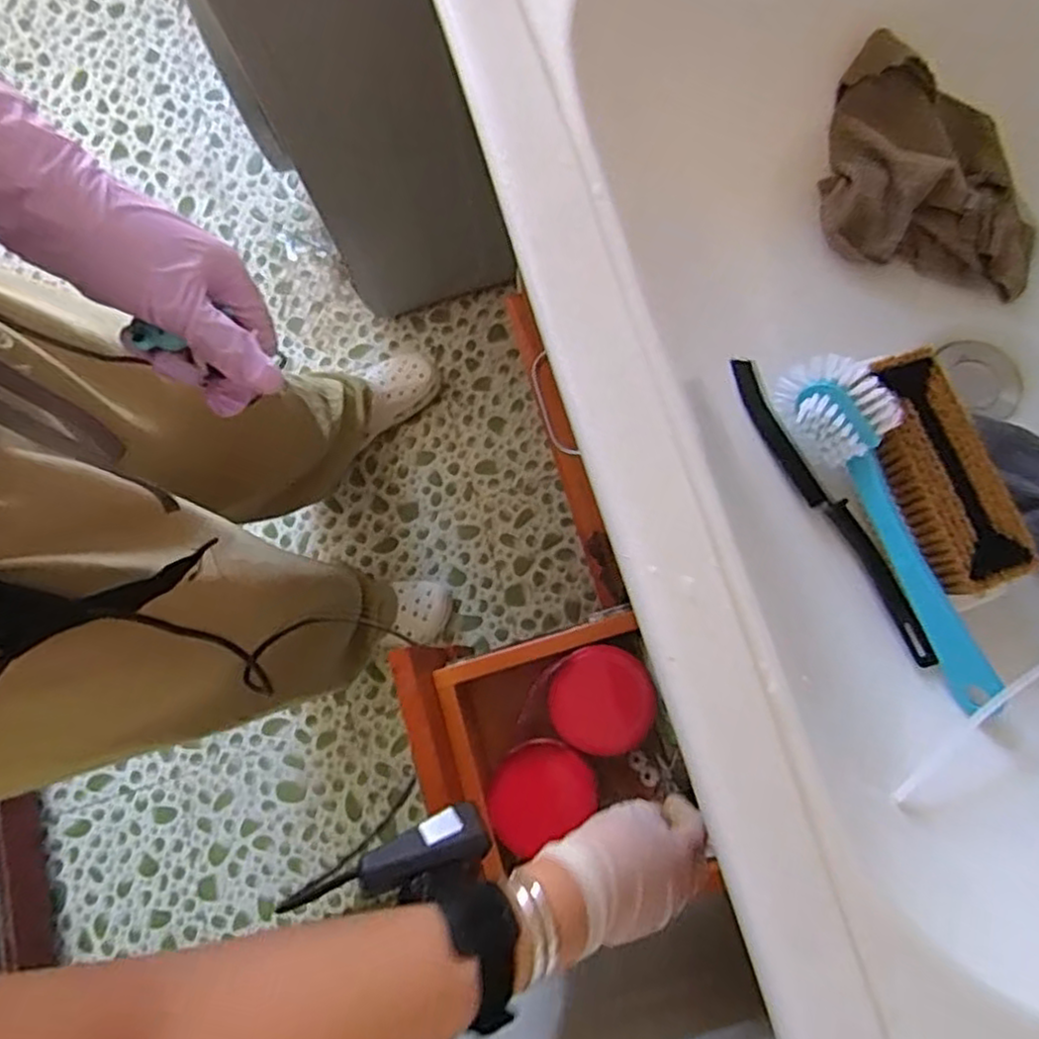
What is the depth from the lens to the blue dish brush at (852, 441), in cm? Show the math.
Edges: (803, 366), (1002, 690)
Actual size across the view ≈ 21.5 cm
Apparent size = √((1002 − 803)² + (690 − 366)²) = 380 px
Focal length ≈ 710 px
Distance = focal length × actual size / apparent size = 710 × 21.5 / 380 = 40.2 cm
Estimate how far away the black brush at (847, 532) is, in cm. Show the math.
Edges: (731, 364), (936, 664)
Actual size across the view ≈ 21.8 cm
Apparent size = √((936 − 731)² + (664 − 364)²) = 363 px
Distance = focal length × actual size / apparent size = 710 × 21.8 / 363 = 42.6 cm
